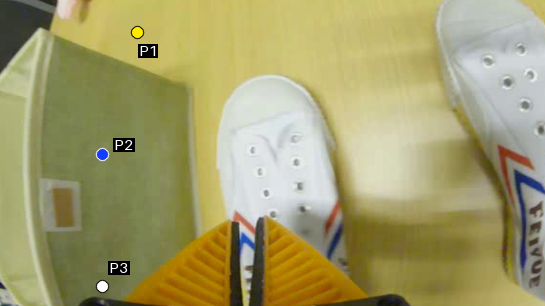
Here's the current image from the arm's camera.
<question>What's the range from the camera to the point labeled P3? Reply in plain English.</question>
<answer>Along the camera's viewing axis, the point labeled P3 is 6.9 inches out.</answer>
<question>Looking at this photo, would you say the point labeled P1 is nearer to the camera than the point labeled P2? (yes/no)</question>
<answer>No.</answer>
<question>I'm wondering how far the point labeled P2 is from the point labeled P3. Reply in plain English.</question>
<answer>From the point labeled P3 to the point labeled P2 it is 4.5 inches.</answer>
